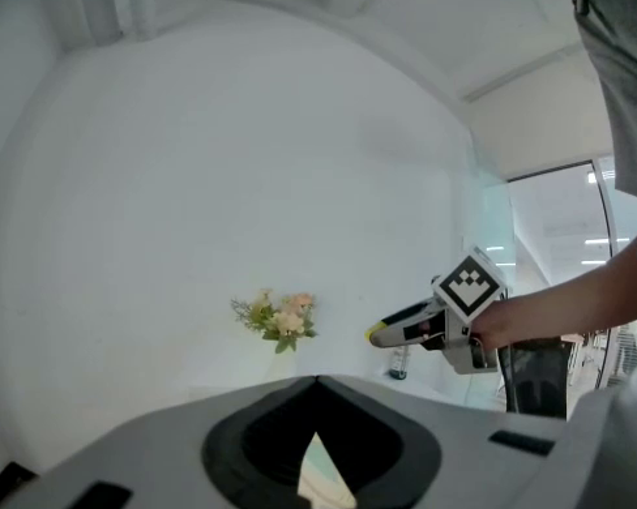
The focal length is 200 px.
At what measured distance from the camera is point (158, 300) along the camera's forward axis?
42.7 cm

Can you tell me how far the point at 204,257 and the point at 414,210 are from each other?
2.764ft

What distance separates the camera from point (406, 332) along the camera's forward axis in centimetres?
24.0

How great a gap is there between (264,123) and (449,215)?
0.982 m

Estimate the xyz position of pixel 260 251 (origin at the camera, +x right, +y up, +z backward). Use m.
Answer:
(-0.167, 0.011, -0.557)

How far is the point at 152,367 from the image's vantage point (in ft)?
1.267

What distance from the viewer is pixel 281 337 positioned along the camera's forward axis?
0.389 metres

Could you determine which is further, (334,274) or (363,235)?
(363,235)

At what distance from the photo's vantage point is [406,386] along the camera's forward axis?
608 millimetres

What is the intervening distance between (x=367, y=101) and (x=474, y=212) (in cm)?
94.6

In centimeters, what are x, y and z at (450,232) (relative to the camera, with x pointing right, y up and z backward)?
(70.8, 13.1, -95.7)

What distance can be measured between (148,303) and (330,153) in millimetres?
751

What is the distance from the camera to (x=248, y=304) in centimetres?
40.7

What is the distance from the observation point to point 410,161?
874 millimetres

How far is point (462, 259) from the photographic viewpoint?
20.1 centimetres

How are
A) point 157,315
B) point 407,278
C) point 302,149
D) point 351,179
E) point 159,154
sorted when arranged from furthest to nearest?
point 407,278 → point 351,179 → point 302,149 → point 159,154 → point 157,315

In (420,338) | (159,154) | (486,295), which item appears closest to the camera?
(486,295)

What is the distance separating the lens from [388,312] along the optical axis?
28.54 inches

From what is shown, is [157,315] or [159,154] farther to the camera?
[159,154]

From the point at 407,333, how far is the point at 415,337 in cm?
1.2

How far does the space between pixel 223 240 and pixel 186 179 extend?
214 mm

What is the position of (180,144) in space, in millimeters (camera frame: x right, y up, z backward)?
(-404, 343, -489)
